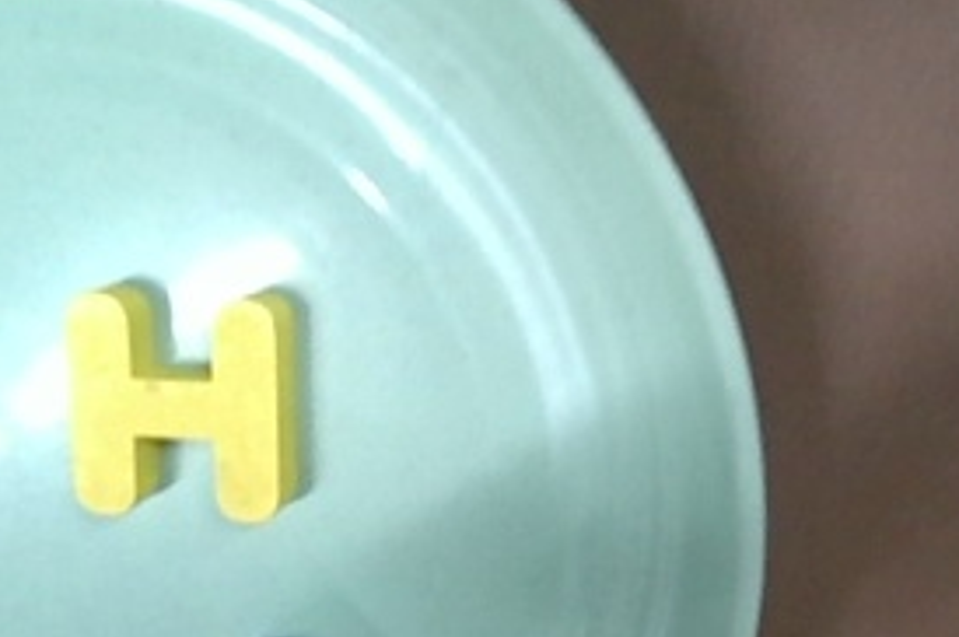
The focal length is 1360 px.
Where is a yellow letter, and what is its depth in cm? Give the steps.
Pixel: (127, 400)
Endpoints: (71, 404), (295, 404)
Span in pixels = 295 − 71 = 224 px
Physical span ≈ 3.2 cm
Depth = focal length × physical span ÷ span in pixels = 1360 × 3.2 ÷ 224 = 19.4 cm
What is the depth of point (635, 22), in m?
0.186
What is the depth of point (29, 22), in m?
0.180
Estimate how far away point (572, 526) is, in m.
0.193
